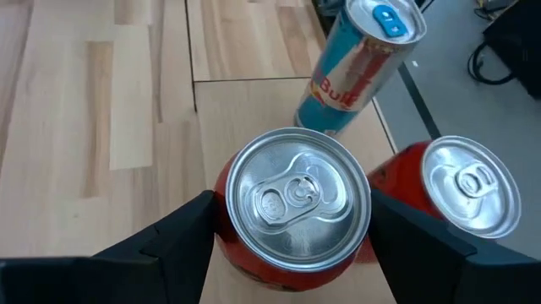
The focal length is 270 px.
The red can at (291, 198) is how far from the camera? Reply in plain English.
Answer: The camera is separated from the red can at (291, 198) by 96 mm.
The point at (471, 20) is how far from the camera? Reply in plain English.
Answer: The camera is separated from the point at (471, 20) by 2027 mm.
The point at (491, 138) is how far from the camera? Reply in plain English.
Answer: The camera is separated from the point at (491, 138) by 1548 mm.
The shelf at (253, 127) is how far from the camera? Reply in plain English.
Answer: The camera is separated from the shelf at (253, 127) by 270 mm.
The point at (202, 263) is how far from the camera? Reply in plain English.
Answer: The camera is separated from the point at (202, 263) by 86 mm.
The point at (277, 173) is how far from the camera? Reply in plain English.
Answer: The camera is separated from the point at (277, 173) by 100 mm.
